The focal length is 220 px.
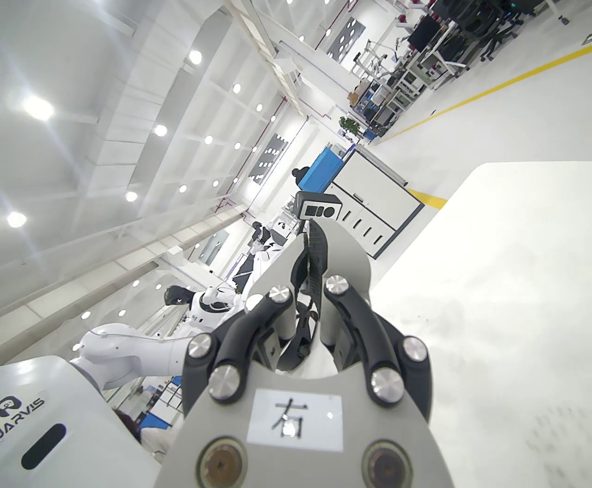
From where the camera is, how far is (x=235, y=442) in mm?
47

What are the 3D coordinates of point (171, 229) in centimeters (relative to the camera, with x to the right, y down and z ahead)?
(-323.8, -11.0, 551.5)

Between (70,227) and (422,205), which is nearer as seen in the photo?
(422,205)

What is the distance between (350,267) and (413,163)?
11.922 ft

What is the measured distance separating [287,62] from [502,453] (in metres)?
5.90

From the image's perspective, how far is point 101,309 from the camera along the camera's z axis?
13.966 ft

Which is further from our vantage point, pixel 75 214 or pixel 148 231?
pixel 148 231

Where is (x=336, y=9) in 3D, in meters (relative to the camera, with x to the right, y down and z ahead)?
(1.032, -6.047, 5.542)

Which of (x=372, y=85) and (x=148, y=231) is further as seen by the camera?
(x=372, y=85)

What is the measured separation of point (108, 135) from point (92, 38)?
1.16m

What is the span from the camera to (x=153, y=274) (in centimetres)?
509.0

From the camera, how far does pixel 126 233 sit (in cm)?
428.5

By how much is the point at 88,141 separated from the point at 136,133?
2.052ft

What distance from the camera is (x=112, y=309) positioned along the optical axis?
4474 mm

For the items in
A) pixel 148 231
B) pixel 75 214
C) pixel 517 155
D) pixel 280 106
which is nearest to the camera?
pixel 517 155

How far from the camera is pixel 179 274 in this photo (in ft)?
17.33

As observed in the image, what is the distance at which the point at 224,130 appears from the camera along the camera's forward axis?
5.00 m

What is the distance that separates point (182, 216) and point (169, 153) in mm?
2010

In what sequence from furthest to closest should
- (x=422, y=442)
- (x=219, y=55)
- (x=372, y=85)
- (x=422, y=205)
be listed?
(x=372, y=85) → (x=219, y=55) → (x=422, y=205) → (x=422, y=442)

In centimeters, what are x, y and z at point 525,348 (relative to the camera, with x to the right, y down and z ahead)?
(25.9, 13.1, 22.9)

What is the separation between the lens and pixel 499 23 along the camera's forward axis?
2.64 m

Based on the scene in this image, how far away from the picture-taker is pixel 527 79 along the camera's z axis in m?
1.75

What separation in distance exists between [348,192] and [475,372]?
203.7 cm
